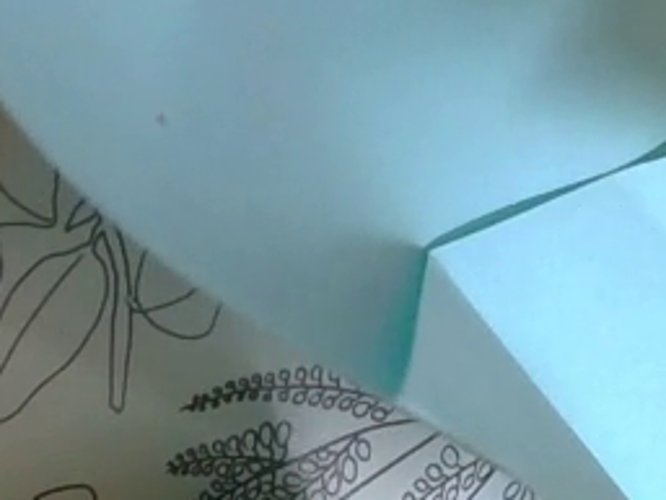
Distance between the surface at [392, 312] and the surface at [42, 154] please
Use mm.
The actual distance between the surface at [392, 312] and the surface at [42, 154] is close to 38 mm.
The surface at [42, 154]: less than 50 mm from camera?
No.
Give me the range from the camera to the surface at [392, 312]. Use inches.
From the lens, the surface at [392, 312] is about 4.0 in away.
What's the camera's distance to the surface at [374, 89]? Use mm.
In this image, the depth of the surface at [374, 89] is roughly 96 mm.
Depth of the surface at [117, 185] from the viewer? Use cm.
The surface at [117, 185] is at a depth of 8.5 cm.
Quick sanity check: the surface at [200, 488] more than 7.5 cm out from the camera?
Yes.
